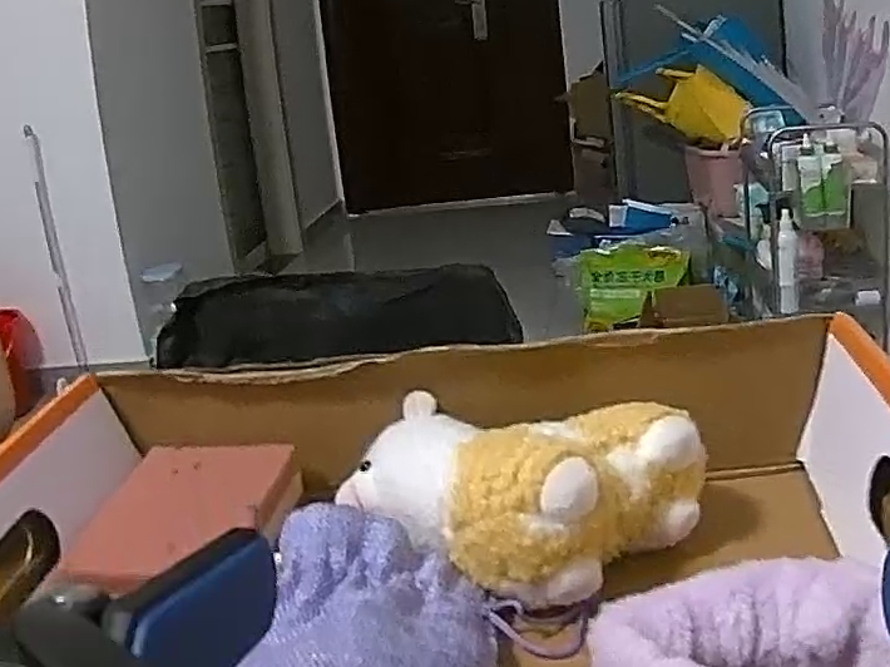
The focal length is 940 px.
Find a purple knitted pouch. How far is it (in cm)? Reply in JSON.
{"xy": [785, 640], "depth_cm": 21.9}
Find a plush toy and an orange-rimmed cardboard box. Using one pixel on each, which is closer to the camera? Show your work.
Plush toy: pixel (534, 503), depth ~ 29.2 cm
Orange-rimmed cardboard box: pixel (820, 435), depth ~ 37.4 cm
Comparison: 29.2 < 37.4
Answer: plush toy
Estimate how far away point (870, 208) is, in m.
1.839
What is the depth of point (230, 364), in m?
1.163
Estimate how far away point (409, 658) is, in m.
0.247
